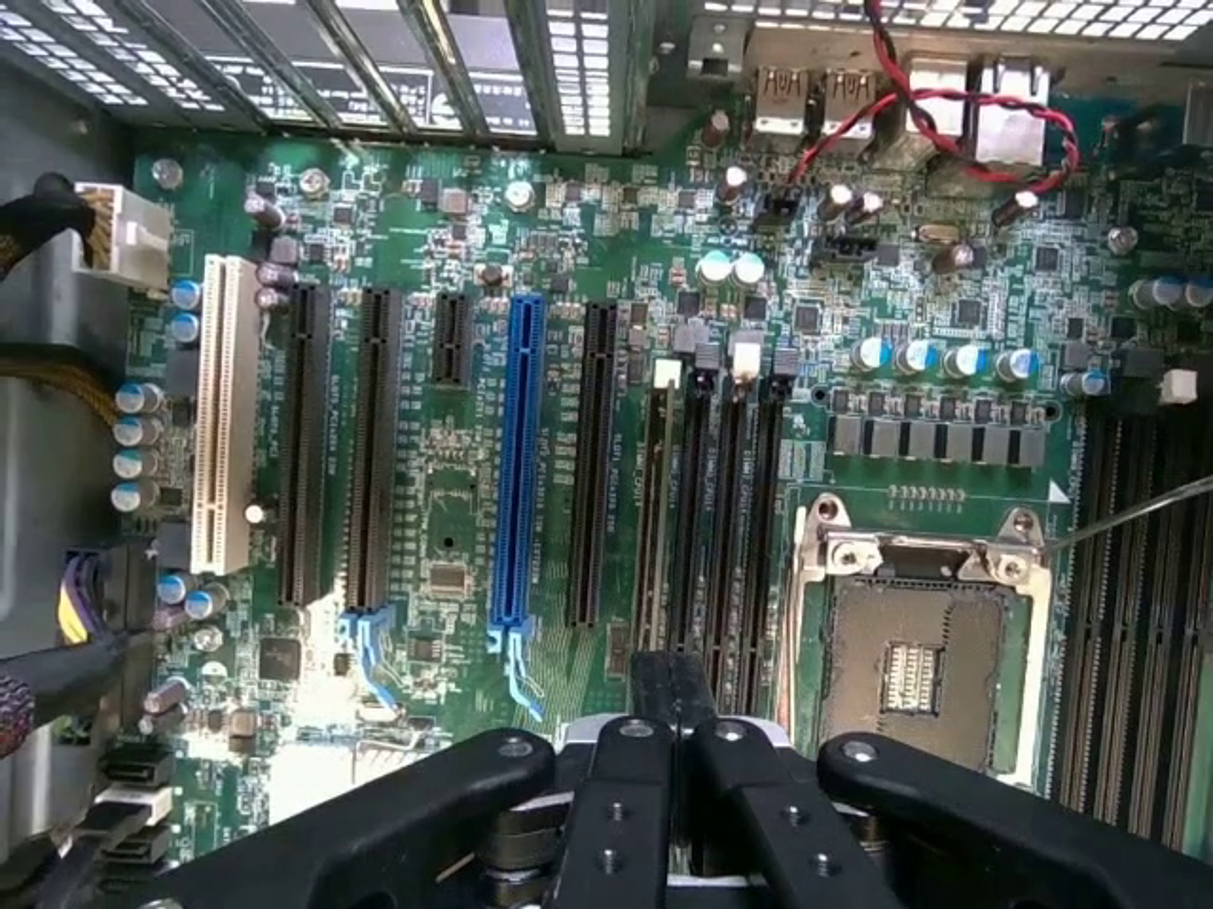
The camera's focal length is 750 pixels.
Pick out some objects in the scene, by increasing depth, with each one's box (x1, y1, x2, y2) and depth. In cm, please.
thin metal rod: [504, 0, 563, 144]; 14.6 cm
thin metal rod: [110, 0, 273, 131]; 15.5 cm
thin metal rod: [6, 0, 191, 125]; 15.7 cm
thin metal rod: [1042, 475, 1213, 555]; 16.3 cm
thin metal rod: [396, 0, 489, 140]; 16.4 cm
thin metal rod: [197, 0, 345, 131]; 16.7 cm
thin metal rod: [305, 0, 417, 136]; 18.7 cm
white power connector: [74, 182, 172, 294]; 18.9 cm
black cable: [36, 803, 152, 909]; 19.7 cm
black cable: [0, 341, 123, 394]; 20.3 cm
green computer motherboard: [135, 131, 1213, 860]; 20.8 cm

